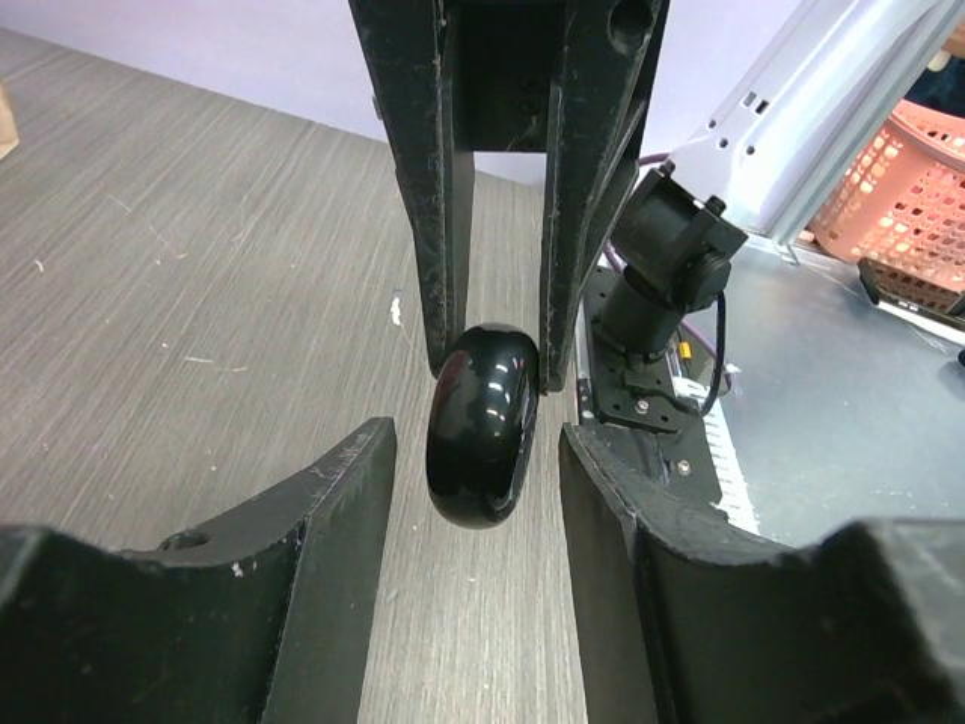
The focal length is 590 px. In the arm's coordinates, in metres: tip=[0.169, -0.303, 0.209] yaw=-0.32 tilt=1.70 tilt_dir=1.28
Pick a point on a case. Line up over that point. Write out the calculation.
Case: pixel (483, 426)
Going straight down, the gripper lands at: (473, 431)
Offset right in the image: about -0.002 m
Offset up in the image: about -0.016 m
Image right, in the arm's axes = (cos(yaw), sin(yaw)) = (cos(-0.32), sin(-0.32)) = (0.949, -0.315)
Image up, in the arm's axes = (-sin(yaw), cos(yaw)) = (0.315, 0.949)
Move = offset right * image right + offset up * image up = -0.002 * (0.949, -0.315) + (-0.016) * (0.315, 0.949) = (-0.007, -0.015) m
New position = tip + move = (0.169, -0.303) + (-0.007, -0.015) = (0.162, -0.318) m
Distance to move = sqrt((-0.007)^2 + (-0.015)^2) = 0.017 m
Already lined up (within 0.02 m)? 0.017 < 0.02, so yes
